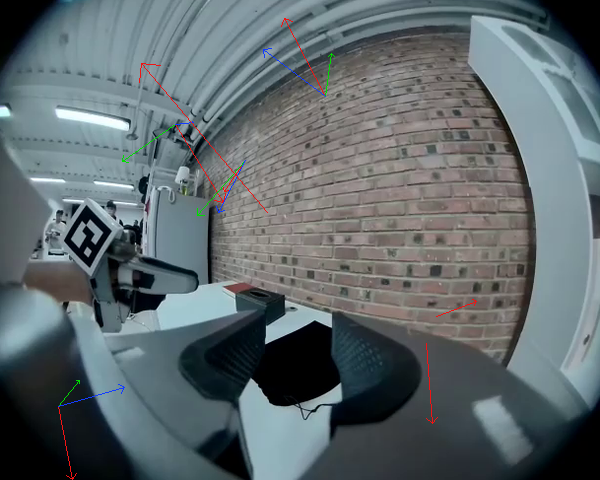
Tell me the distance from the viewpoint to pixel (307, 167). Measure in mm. 747
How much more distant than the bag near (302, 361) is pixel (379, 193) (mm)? 212
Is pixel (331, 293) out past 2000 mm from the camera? No
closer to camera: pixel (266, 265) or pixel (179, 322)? pixel (179, 322)
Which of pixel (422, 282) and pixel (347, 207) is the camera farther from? pixel (347, 207)
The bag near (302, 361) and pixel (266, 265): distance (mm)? 645
